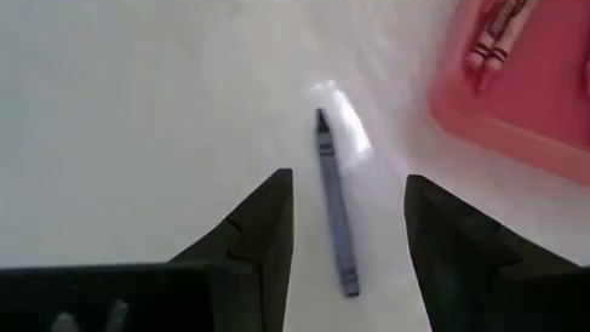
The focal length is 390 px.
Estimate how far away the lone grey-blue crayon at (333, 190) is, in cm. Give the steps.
Real size ~ 10.8 cm
Edge pixels: (320, 108), (351, 297)
Size in pixels = sqrt((351 - 320)**2 + (297 - 108)**2) = 192 px
Distance from the camera = focal length * real size / size in pixels = 390 * 10.8 / 192 = 21.9 cm
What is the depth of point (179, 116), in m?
0.23
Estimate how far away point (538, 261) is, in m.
0.06
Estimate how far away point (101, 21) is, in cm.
24.6
